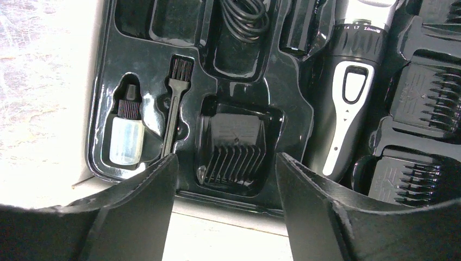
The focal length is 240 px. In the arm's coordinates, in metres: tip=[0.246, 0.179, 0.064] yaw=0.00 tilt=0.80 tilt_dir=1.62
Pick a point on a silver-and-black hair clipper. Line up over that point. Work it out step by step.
Silver-and-black hair clipper: pixel (363, 16)
Spot straight below the gripper: (228, 155)
Gap right in the image ~ 0.085 m
Gap up in the image ~ 0.089 m
Image right, in the arm's axes = (cos(yaw), sin(yaw)) = (cos(0.00), sin(0.00)) = (1.000, 0.000)
Image up, in the arm's axes = (-sin(yaw), cos(yaw)) = (0.000, 1.000)
Move = gap right * image right + gap up * image up = 0.085 * (1.000, 0.000) + 0.089 * (0.000, 1.000) = (0.085, 0.089) m
New position = tip + move = (0.246, 0.179) + (0.085, 0.089) = (0.331, 0.268) m
Distance to move = sqrt(0.085**2 + 0.089**2) = 0.123 m
Lined up to begin with (within 0.02 m)? 0.123 >= 0.02, so no
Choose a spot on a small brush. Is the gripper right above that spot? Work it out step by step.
Small brush: pixel (181, 70)
Spot straight below the gripper: (228, 155)
Gap right in the image ~ -0.028 m
Gap up in the image ~ 0.056 m
Image right, in the arm's axes = (cos(yaw), sin(yaw)) = (cos(0.00), sin(0.00)) = (1.000, 0.000)
Image up, in the arm's axes = (-sin(yaw), cos(yaw)) = (0.000, 1.000)
Move = gap right * image right + gap up * image up = -0.028 * (1.000, 0.000) + 0.056 * (0.000, 1.000) = (-0.028, 0.056) m
New position = tip + move = (0.246, 0.179) + (-0.028, 0.056) = (0.218, 0.235) m
Distance to move = sqrt((-0.028)**2 + 0.056**2) = 0.063 m
Lined up (within 0.02 m)? 0.063 >= 0.02, so no
